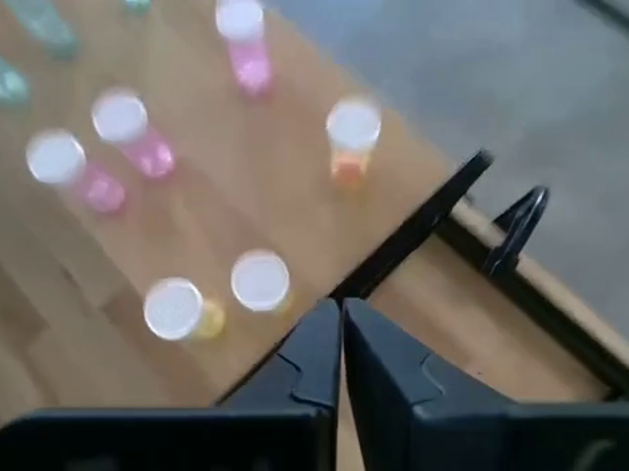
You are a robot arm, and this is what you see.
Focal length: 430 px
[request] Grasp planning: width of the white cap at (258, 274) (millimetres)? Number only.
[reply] 27
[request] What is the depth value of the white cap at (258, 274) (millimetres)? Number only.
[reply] 198
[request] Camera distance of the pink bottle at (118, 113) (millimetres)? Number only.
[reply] 223
